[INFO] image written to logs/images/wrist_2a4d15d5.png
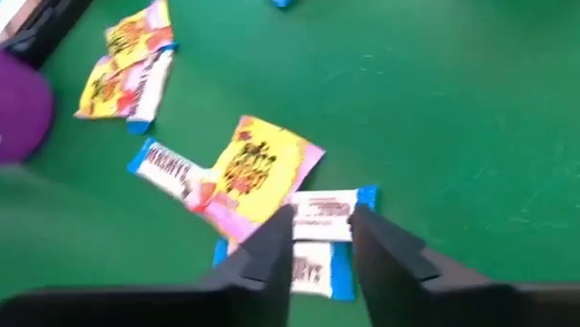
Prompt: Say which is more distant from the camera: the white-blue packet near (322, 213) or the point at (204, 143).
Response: Measured from the camera, the farther of the white-blue packet near (322, 213) and the point at (204, 143) is the point at (204, 143).

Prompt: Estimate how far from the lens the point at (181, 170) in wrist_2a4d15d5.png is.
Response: Seen from the camera, the point at (181, 170) in wrist_2a4d15d5.png lies at a depth of 9.7 inches.

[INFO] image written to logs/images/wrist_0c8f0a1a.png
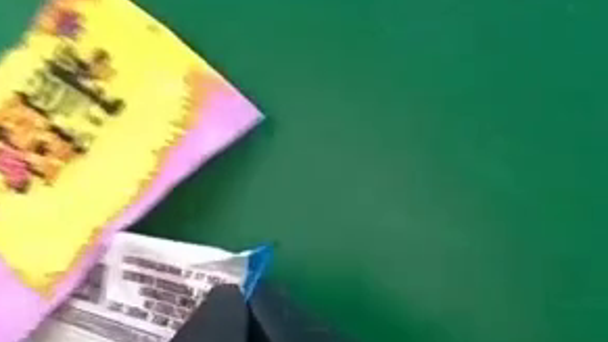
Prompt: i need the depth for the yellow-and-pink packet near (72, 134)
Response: Along the camera's viewing axis, the yellow-and-pink packet near (72, 134) is 6.1 inches out.

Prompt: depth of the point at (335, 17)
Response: Judging by eye, the point at (335, 17) is 5.8 inches from the camera.

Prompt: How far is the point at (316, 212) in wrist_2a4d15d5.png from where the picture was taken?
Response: The point at (316, 212) in wrist_2a4d15d5.png has a depth from the camera of 7.4 inches.

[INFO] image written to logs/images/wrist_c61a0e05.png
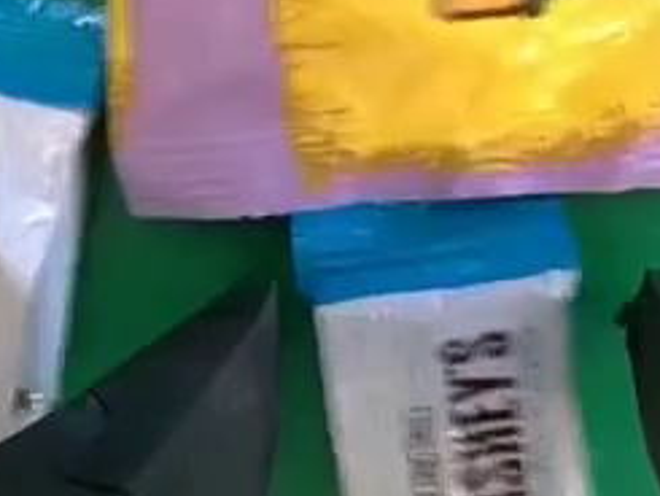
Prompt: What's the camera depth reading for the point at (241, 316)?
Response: The range from the camera to the point at (241, 316) is 3.5 inches.

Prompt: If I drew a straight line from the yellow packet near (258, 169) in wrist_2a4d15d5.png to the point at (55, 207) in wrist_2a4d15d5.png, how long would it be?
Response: Taking depth into account, the yellow packet near (258, 169) in wrist_2a4d15d5.png and the point at (55, 207) in wrist_2a4d15d5.png are 9.5 inches apart.

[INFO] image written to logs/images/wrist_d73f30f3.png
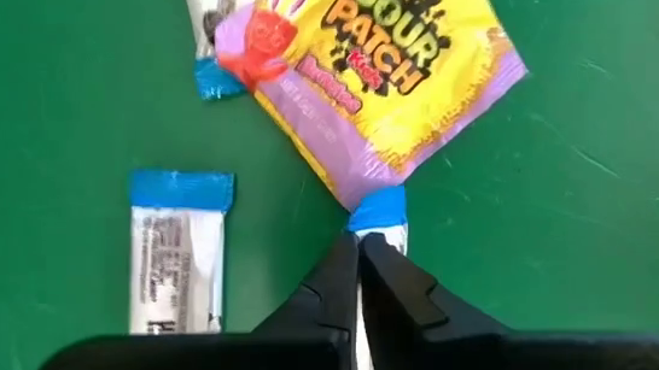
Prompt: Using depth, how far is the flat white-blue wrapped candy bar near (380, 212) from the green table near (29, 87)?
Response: Straight-line distance, the flat white-blue wrapped candy bar near (380, 212) to the green table near (29, 87): 4.9 inches.

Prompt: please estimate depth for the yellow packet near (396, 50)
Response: The estimated depth of the yellow packet near (396, 50) from the camera is 4.9 inches.

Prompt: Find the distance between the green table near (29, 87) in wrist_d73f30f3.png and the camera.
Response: From the lens, the green table near (29, 87) in wrist_d73f30f3.png is about 5.0 inches away.

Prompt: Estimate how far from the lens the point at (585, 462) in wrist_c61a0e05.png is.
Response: From where the picture was taken, the point at (585, 462) in wrist_c61a0e05.png is about 4.6 inches away.

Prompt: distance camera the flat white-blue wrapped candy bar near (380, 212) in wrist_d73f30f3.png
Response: The image puts the flat white-blue wrapped candy bar near (380, 212) in wrist_d73f30f3.png at a depth of 4.9 inches.

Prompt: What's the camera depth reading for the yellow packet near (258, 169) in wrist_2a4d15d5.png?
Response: The yellow packet near (258, 169) in wrist_2a4d15d5.png lies at roughly 8.5 inches from the camera.

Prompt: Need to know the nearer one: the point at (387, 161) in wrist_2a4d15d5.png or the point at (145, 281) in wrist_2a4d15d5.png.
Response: Out of the point at (387, 161) in wrist_2a4d15d5.png and the point at (145, 281) in wrist_2a4d15d5.png, closest to the camera is the point at (387, 161) in wrist_2a4d15d5.png.

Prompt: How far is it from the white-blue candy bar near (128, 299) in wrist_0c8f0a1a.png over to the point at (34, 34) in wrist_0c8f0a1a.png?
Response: In the real scene, the white-blue candy bar near (128, 299) in wrist_0c8f0a1a.png and the point at (34, 34) in wrist_0c8f0a1a.png are separated by 3.1 inches, point to point.

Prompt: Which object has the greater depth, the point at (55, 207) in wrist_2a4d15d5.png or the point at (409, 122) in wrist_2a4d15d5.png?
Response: Comparing the point at (409, 122) in wrist_2a4d15d5.png and the point at (55, 207) in wrist_2a4d15d5.png, the more distant object is the point at (55, 207) in wrist_2a4d15d5.png.

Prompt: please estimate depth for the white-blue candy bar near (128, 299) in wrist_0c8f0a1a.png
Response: From the lens, the white-blue candy bar near (128, 299) in wrist_0c8f0a1a.png is about 5.3 inches away.

